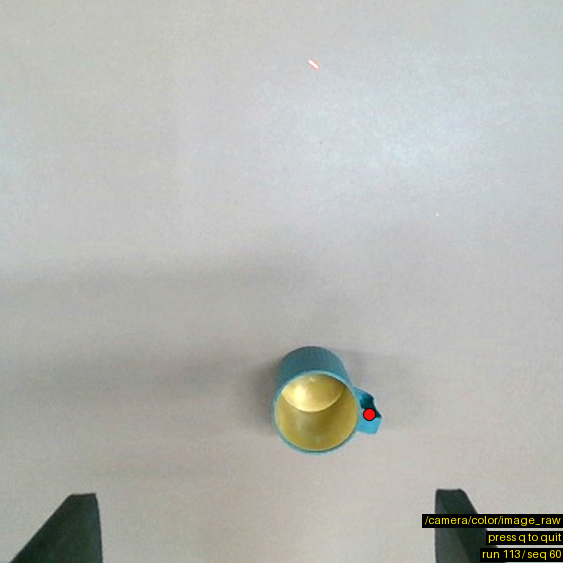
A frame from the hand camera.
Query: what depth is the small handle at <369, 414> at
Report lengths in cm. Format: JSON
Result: {"estimate_cm": 55.4}
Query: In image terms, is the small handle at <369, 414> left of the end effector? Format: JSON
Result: {"estimate": false}
